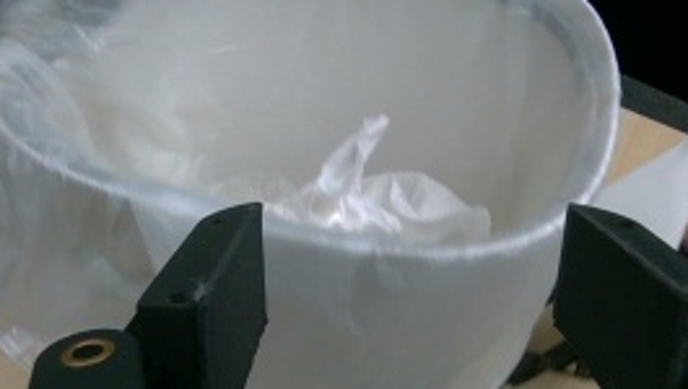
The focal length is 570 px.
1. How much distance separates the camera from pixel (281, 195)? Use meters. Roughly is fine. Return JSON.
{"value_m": 0.32}
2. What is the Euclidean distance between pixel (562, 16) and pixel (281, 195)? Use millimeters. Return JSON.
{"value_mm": 169}
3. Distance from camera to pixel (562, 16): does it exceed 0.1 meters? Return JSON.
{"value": true}
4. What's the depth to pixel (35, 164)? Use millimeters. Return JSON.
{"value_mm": 156}
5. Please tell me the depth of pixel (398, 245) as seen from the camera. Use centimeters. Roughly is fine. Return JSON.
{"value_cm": 14}
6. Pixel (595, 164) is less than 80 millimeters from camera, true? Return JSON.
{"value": false}
